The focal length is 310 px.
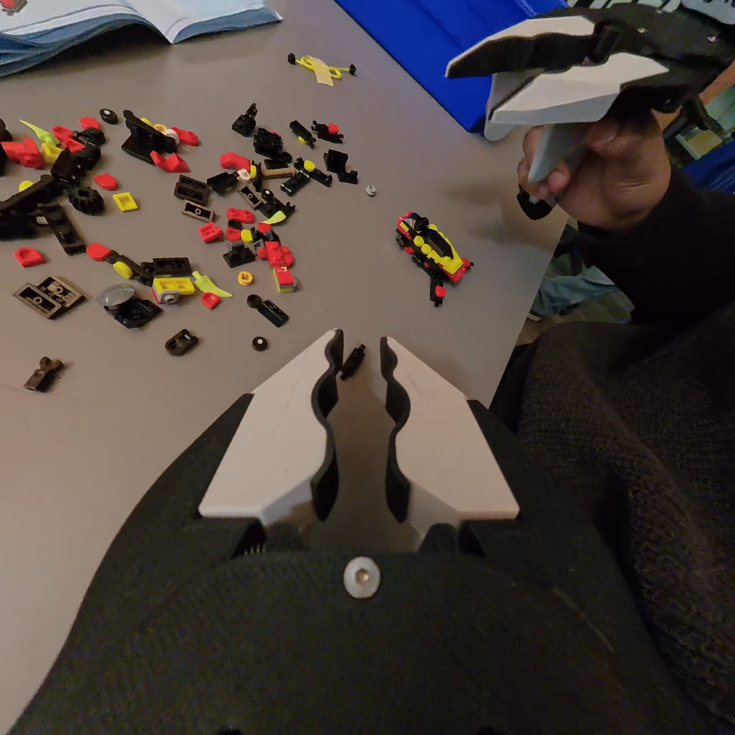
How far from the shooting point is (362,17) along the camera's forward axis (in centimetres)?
34.5

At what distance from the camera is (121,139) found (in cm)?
17.8

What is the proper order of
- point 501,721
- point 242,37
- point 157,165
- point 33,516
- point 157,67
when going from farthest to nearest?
point 242,37 > point 157,67 > point 157,165 > point 33,516 > point 501,721

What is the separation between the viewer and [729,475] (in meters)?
0.148

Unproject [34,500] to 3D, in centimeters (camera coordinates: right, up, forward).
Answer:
(-12.2, -4.9, 11.3)

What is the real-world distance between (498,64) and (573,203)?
0.141 meters

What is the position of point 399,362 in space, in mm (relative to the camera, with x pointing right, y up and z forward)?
(12, 2, 112)

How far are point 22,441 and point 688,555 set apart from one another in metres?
0.272

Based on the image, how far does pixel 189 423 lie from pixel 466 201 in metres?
0.322

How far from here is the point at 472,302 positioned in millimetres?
264

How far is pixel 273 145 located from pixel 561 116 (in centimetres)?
17.8

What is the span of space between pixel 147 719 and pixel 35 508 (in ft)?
0.397

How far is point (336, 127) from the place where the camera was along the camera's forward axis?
253 millimetres

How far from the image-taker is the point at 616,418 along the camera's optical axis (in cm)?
18.5

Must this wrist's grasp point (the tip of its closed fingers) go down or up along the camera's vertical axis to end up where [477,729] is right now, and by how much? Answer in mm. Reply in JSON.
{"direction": "down", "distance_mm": 58}

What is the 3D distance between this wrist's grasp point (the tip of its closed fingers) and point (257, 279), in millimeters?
82

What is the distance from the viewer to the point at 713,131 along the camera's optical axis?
7.082 ft

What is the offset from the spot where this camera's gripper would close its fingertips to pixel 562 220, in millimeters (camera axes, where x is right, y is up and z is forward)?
(255, 177, 250)

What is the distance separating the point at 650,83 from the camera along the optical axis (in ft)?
0.519

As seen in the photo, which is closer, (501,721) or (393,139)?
(501,721)

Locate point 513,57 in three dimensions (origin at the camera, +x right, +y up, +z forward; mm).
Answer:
(85, 181, 180)

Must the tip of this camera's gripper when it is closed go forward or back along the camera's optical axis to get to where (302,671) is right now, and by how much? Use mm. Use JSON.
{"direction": "back", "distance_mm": 112}

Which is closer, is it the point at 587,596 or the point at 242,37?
the point at 587,596

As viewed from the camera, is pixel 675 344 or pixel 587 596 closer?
pixel 587 596

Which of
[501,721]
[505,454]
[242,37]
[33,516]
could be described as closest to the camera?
[501,721]

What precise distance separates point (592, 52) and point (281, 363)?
0.907ft

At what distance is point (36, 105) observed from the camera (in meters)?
0.164
